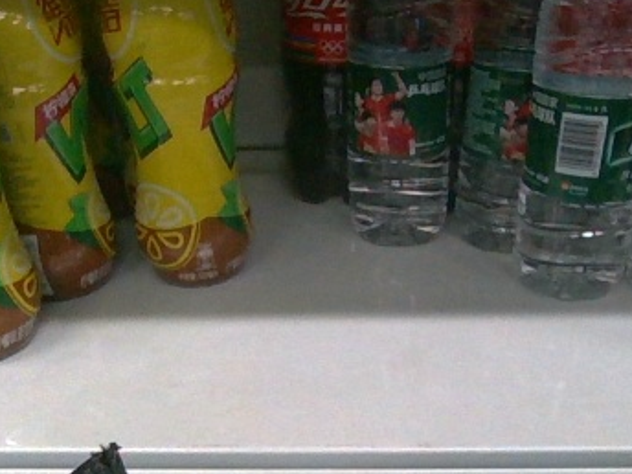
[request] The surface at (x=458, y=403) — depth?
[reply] 0.330m.
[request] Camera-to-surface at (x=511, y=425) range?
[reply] 0.315m.
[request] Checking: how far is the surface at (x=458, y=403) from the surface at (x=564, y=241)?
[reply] 0.120m.
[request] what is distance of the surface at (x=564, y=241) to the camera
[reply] 0.395m.
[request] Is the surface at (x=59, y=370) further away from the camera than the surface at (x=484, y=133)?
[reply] No.
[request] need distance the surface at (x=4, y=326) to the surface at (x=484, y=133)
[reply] 0.284m.
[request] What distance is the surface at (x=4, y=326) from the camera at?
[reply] 0.364m.
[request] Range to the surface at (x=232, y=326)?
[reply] 0.397m.
